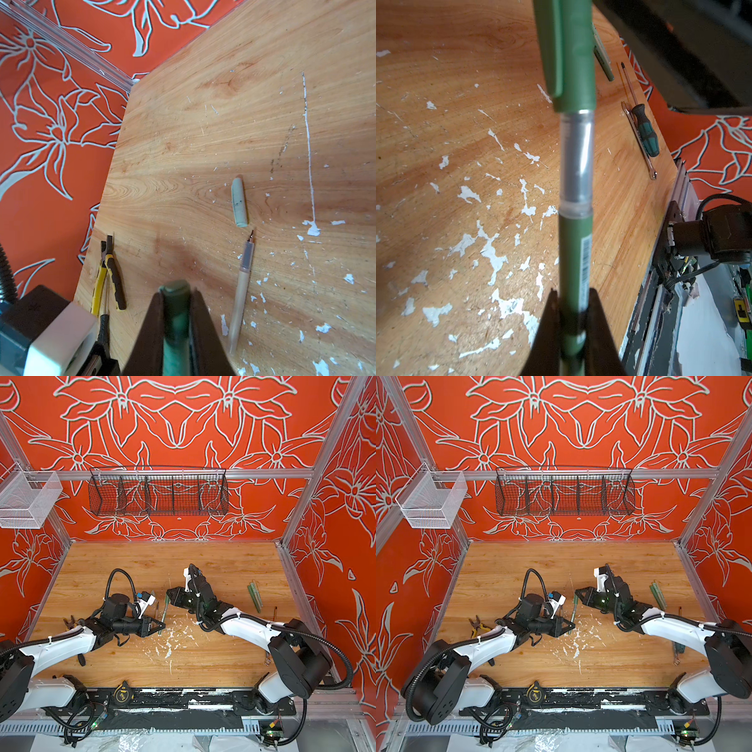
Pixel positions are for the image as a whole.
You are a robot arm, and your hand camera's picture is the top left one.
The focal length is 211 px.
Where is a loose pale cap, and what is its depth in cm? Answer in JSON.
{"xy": [239, 202], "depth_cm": 26.1}
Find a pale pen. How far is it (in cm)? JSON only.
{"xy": [241, 292], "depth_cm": 23.1}
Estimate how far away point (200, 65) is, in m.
0.431
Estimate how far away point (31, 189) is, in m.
0.566
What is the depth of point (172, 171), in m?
0.401
